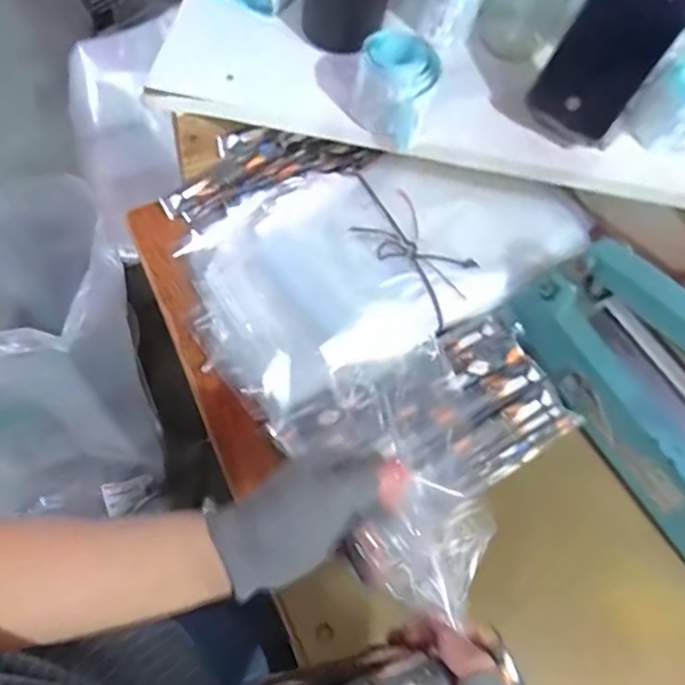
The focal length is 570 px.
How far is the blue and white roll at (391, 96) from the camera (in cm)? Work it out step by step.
Edge pixels: (415, 33), (372, 135)
Real span ≈ 10.0 cm
Span in the image = sqrt((415 - 372)^2 + (135 - 33)^2) = 111 px
Depth = focal length * real span / span in the image = 570 * 10.0 / 111 = 51.4 cm
